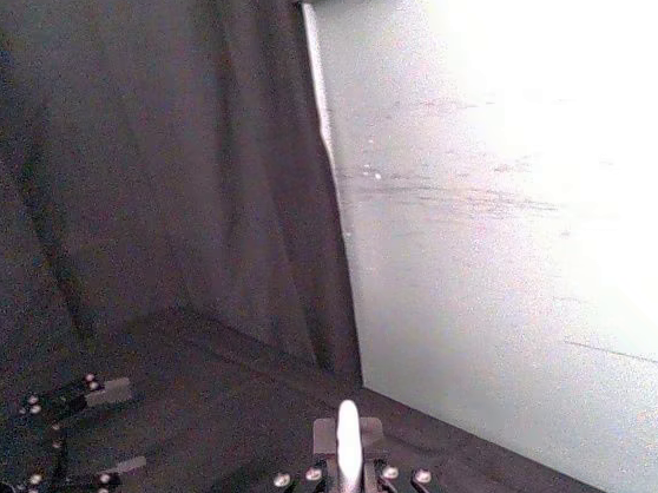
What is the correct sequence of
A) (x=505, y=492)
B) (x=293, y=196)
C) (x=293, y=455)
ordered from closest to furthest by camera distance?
(x=505, y=492) → (x=293, y=455) → (x=293, y=196)

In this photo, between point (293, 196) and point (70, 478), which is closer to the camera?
point (70, 478)

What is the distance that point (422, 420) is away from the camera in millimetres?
456

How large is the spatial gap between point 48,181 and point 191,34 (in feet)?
1.040

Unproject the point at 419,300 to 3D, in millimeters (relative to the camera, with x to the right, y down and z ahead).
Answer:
(160, 96, 829)

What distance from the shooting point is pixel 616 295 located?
1.968 ft

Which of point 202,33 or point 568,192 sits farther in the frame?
point 202,33

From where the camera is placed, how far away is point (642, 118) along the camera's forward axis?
52.5cm

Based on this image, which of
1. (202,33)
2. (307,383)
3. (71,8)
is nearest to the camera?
(307,383)

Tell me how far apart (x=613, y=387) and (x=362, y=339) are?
1.487ft

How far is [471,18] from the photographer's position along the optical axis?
618 mm

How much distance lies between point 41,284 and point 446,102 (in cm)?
66.9

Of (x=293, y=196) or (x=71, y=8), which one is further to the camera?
(x=293, y=196)

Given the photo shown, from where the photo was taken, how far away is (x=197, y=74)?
2.485 feet

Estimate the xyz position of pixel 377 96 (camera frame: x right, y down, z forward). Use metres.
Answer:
(0.078, -0.242, 0.757)

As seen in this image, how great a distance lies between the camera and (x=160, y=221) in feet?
2.603

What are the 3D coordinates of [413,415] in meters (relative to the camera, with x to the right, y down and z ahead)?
(0.084, 0.170, 0.463)

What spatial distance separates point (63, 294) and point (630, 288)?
2.666 ft

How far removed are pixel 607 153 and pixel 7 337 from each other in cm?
86.1

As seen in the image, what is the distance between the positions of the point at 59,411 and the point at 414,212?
0.585 metres

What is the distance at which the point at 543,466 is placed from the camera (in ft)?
1.244

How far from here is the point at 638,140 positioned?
534 millimetres

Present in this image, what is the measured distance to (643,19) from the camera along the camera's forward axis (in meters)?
0.500
